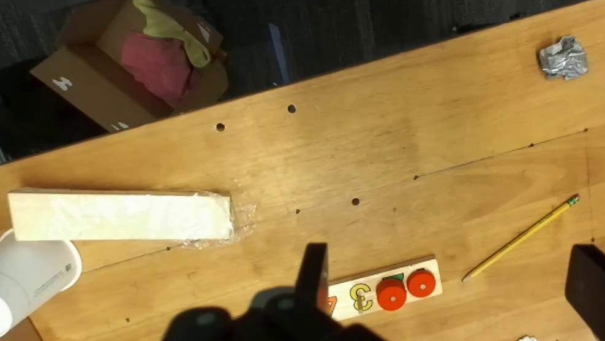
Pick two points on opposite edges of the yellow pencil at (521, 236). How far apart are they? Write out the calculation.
Physical span ≈ 18.2 cm
Endpoints: (461, 281), (578, 196)
Apparent span = √((578 − 461)² + (281 − 196)²) = 145 px
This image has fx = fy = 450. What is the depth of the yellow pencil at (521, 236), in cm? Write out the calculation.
Depth = focal length × physical span ÷ apparent span = 450 × 18.2 ÷ 145 = 56.5 cm
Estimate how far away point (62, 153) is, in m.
0.48
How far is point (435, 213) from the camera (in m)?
0.56
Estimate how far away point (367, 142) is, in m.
0.52
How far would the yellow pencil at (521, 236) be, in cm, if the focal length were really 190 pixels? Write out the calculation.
Depth = focal length × physical span ÷ apparent span = 190 × 18.2 ÷ 145 = 23.8 cm
